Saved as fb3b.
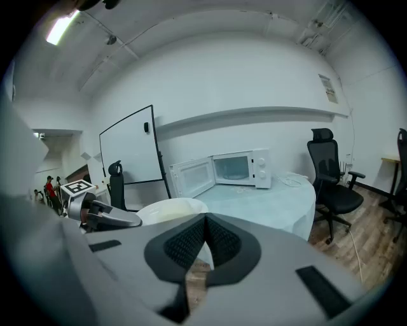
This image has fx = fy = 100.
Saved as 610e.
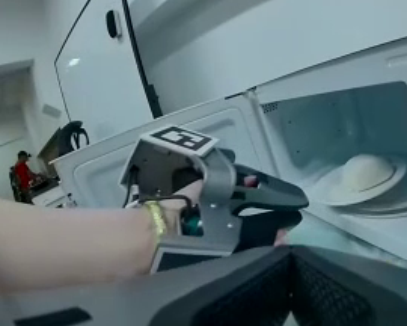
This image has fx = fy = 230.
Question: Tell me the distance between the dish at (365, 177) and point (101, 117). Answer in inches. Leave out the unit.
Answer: 53.8

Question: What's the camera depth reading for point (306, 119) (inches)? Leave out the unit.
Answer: 16.9

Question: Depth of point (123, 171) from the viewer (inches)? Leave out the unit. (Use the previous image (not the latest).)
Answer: 45.1

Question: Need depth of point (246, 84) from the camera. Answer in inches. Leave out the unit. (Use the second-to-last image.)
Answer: 36.9

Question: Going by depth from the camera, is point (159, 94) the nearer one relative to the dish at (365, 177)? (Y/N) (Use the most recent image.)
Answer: N

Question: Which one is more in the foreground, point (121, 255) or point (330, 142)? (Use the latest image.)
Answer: point (121, 255)

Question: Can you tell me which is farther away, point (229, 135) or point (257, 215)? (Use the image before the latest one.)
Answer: point (229, 135)

